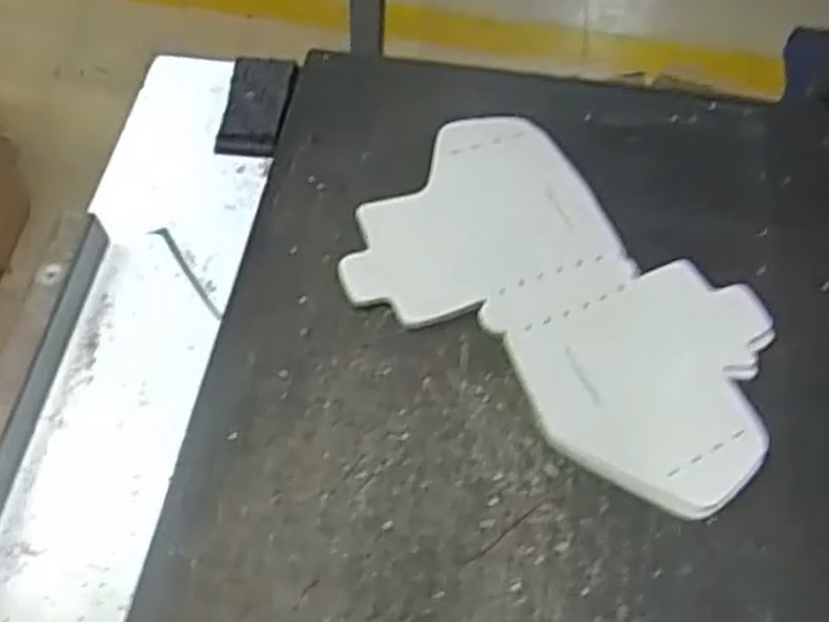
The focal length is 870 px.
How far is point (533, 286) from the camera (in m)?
0.501
